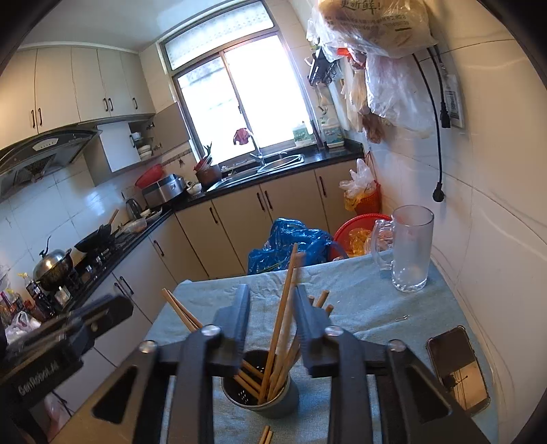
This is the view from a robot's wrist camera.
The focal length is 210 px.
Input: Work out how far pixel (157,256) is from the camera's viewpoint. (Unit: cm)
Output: Maybe 127.1 cm.
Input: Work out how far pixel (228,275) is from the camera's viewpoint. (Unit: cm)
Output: Maybe 179.2 cm.
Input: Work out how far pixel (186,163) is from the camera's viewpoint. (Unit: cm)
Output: Maybe 186.7 cm.
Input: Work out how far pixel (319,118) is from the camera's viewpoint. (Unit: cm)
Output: Maybe 147.2 cm.
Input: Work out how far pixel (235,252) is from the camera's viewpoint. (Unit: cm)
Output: Maybe 164.5 cm.
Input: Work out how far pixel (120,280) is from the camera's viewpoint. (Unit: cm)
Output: Maybe 93.4 cm.
